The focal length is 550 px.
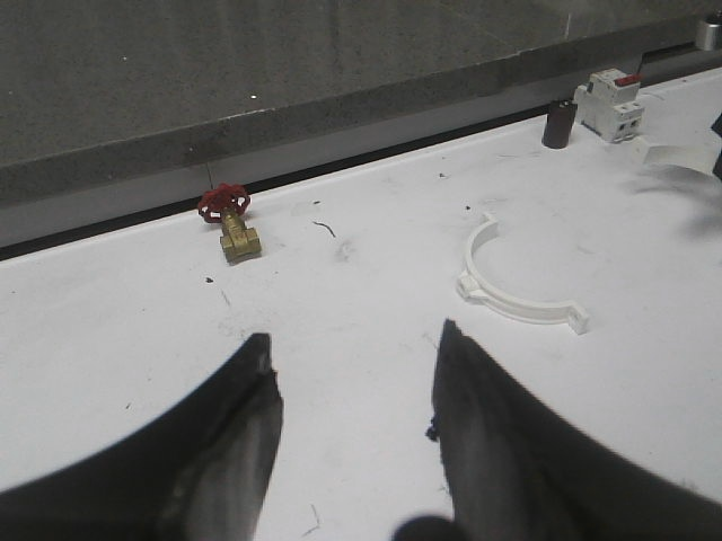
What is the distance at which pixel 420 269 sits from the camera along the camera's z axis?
50.7 centimetres

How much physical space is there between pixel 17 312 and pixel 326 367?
274mm

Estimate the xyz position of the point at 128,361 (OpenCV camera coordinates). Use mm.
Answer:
(-184, 91, 437)

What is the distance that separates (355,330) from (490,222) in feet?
0.565

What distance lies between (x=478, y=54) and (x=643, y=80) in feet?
0.977

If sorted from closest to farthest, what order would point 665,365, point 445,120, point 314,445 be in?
1. point 314,445
2. point 665,365
3. point 445,120

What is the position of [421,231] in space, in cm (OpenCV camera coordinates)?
(5.9, -1.4, 54.8)

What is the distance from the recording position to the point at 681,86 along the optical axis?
0.772 metres

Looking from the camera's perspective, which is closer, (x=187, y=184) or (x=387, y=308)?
(x=387, y=308)

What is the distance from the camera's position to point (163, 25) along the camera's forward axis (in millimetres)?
722

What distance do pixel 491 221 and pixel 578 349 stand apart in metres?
0.147

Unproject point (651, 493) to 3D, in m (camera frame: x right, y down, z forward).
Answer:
(0.035, 0.030, 0.067)

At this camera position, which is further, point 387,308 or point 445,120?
point 445,120

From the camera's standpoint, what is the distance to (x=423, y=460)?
370 millimetres

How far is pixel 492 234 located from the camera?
0.534 metres

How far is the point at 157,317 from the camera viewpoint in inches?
18.56

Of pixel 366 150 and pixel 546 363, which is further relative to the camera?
pixel 366 150

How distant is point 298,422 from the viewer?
1.290ft

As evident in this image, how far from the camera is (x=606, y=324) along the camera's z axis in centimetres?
45.4

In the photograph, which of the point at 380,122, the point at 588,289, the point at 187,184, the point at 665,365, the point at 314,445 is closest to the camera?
the point at 314,445

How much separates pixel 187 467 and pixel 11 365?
1.465 ft

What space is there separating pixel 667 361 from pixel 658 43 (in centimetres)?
47.7

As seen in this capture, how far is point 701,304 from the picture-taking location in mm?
468
